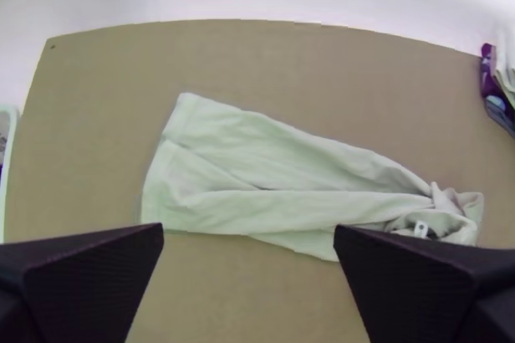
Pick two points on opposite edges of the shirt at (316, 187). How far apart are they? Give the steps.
True span ~ 15.3 cm
Opposite edges: (298, 252), (331, 139)
Span in pixels = sqrt((331 - 298)**2 + (252 - 139)**2) = 118 px
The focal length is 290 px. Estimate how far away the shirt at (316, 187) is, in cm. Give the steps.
Depth = focal length * true span / span in pixels = 290 * 15.3 / 118 = 37.6 cm
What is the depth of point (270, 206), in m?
0.35
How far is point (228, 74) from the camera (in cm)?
41.3
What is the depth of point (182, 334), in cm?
29.4
